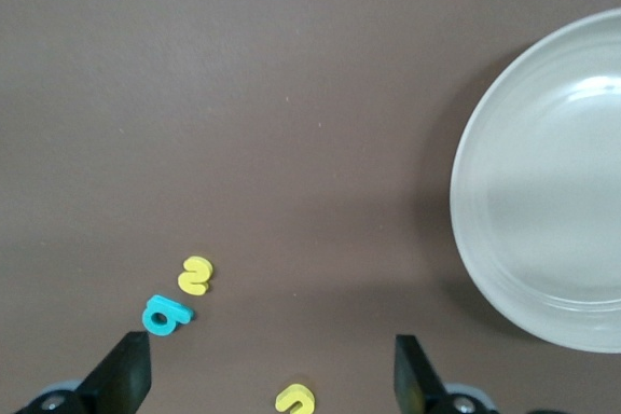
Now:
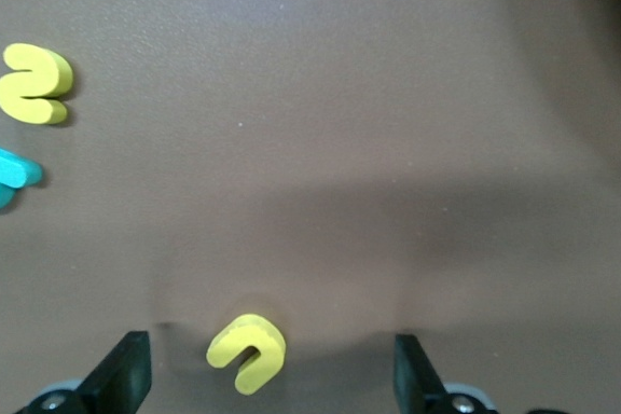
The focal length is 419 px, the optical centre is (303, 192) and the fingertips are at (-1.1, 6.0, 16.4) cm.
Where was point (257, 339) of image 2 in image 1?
[300, 397]
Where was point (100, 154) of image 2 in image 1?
[224, 305]
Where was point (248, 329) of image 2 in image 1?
[295, 392]
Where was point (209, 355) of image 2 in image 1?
[276, 405]
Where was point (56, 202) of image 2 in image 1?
[200, 327]
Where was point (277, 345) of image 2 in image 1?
[311, 400]
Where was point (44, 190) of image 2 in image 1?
[195, 322]
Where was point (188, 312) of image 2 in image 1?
[263, 384]
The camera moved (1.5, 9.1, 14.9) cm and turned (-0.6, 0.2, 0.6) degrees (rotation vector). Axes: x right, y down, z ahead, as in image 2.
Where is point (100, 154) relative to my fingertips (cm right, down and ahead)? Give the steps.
Same point in image 1: (224, 305)
Lens distortion: small
Corrected for the turn = (224, 305) rotated by (0.6, -0.2, -0.6) degrees = (224, 301)
Parallax in y = 301 − 154 = 147 px
Pixels from centre = 301 − 192 = 109 px
Depth = (focal length × move down − pixels from centre × move ahead) ÷ parallax = (419 × 9.1 − 109 × 14.9) ÷ 147 = (3812.9 − 1624.1) ÷ 147 = 2188.8 ÷ 147 = 14.9 cm
Right of the camera = (x − centre x) × depth ÷ focal length = (100 − 303) × 14.9 ÷ 419 = -7.2 cm
Down from the camera = (y − centre y) × depth ÷ focal length = (154 − 192) × 14.9 ÷ 419 = -1.4 cm
From the fingertips = (right, down, depth) − fingertips = (-7.2, -1.4, 14.9) − (-1.1, 6.0, 16.4) = (-6.1, -7.4, -1.5) cm
Between the fingers? no
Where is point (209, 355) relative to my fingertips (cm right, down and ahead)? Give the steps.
Same point in image 1: (276, 405)
Lens distortion: small
Corrected for the turn = (276, 405) rotated by (0.6, -0.2, -0.6) degrees = (277, 400)
Parallax in x = 277 − 209 = 68 px
Pixels from centre = 277 − 303 = -26 px
Depth = (focal length × move right − pixels from centre × move ahead) ÷ parallax = (419 × 1.5 − (-26) × 14.9) ÷ 68 = (628.5 − (-387.4)) ÷ 68 = 1015.9 ÷ 68 = 14.9 cm
Right of the camera = (x − centre x) × depth ÷ focal length = (209 − 303) × 14.9 ÷ 419 = -3.3 cm
Down from the camera = (y − centre y) × depth ÷ focal length = (355 − 192) × 14.9 ÷ 419 = 5.8 cm
From the fingertips = (right, down, depth) − fingertips = (-3.3, 5.8, 14.9) − (-1.1, 6.0, 16.4) = (-2.2, -0.2, -1.5) cm
Between the fingers? maybe
